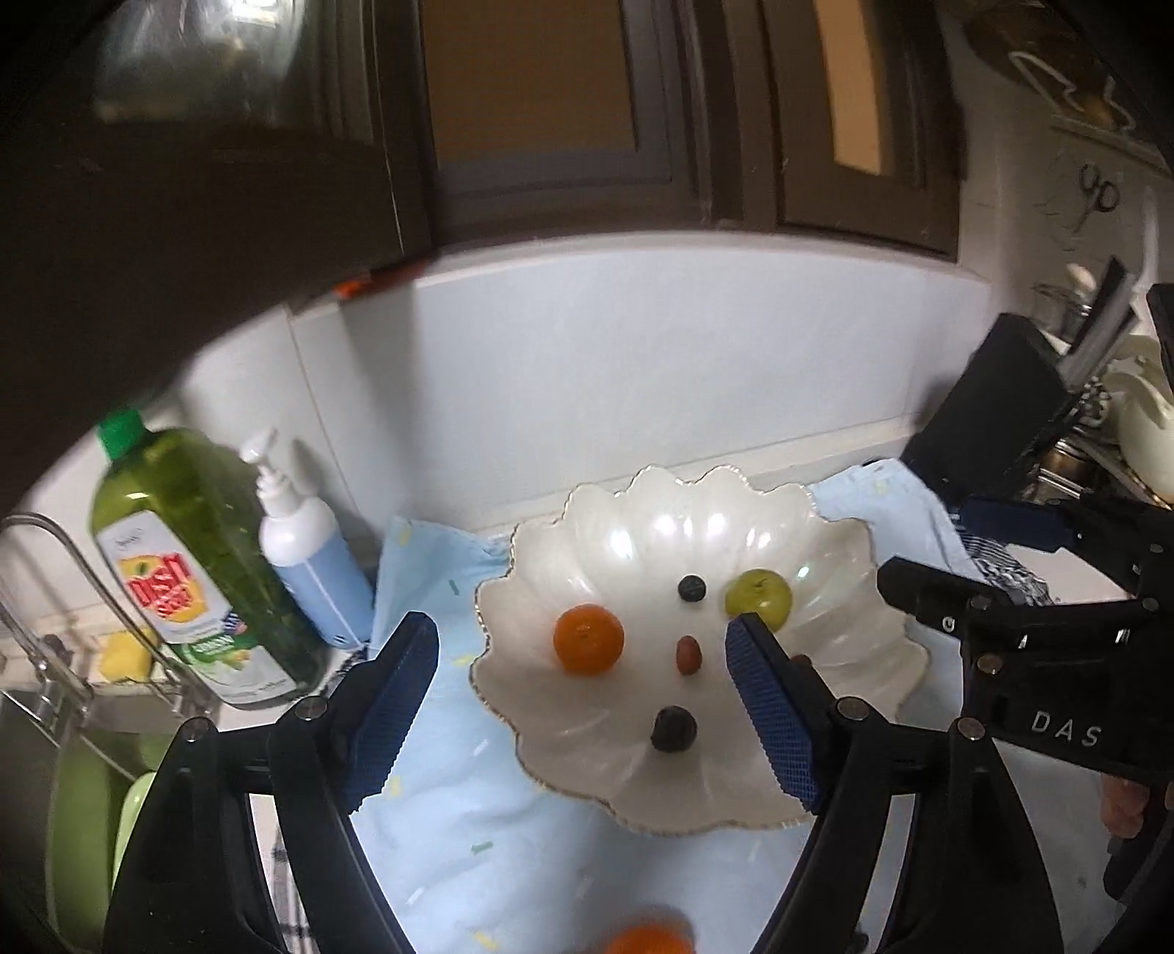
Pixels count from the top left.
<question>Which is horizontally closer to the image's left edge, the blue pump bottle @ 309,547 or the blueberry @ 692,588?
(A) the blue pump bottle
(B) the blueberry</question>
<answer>A</answer>
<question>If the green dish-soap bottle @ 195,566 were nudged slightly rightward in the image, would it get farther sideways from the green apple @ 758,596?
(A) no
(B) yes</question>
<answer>A</answer>
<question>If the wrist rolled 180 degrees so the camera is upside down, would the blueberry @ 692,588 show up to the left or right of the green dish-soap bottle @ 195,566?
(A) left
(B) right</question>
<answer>A</answer>
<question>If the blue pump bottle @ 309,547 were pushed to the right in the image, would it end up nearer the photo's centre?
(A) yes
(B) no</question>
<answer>A</answer>
